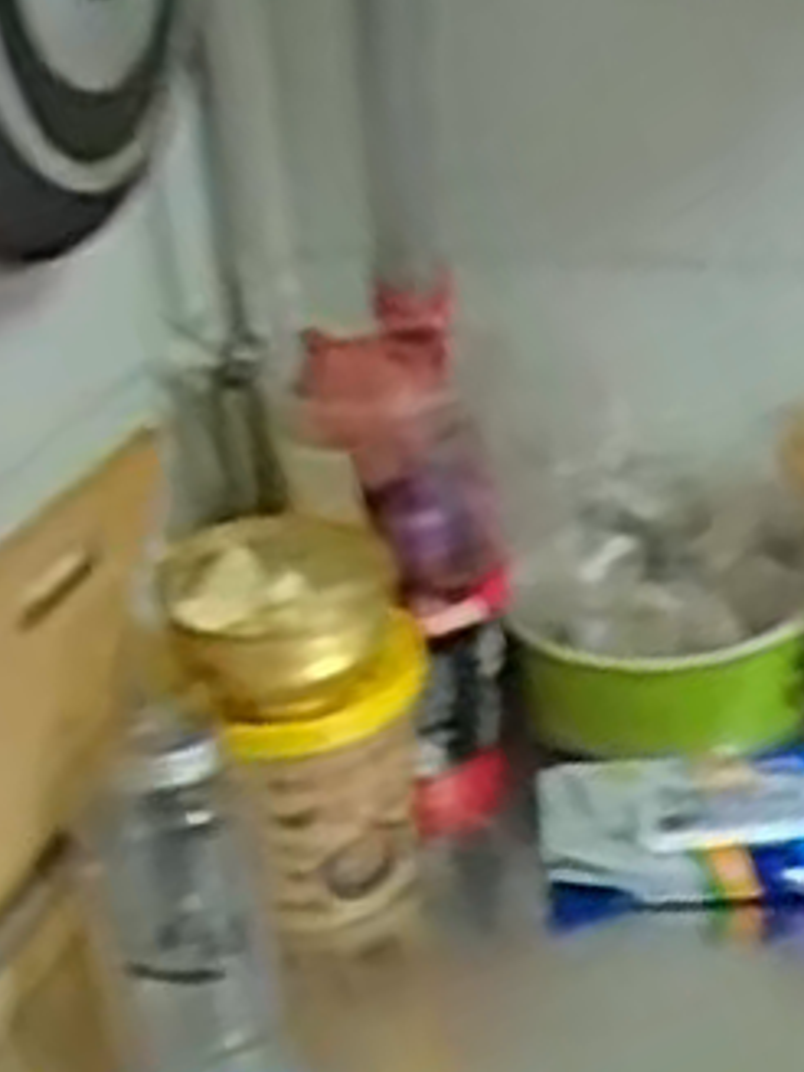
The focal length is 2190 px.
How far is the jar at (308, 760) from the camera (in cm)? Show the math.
Opposite edges: (252, 517), (402, 933)
Real size: about 19.3 cm
Apparent size = sqrt((402 - 252)^2 + (933 - 517)^2) = 442 px
Distance from the camera = focal length * real size / apparent size = 2190 * 19.3 / 442 = 95.6 cm
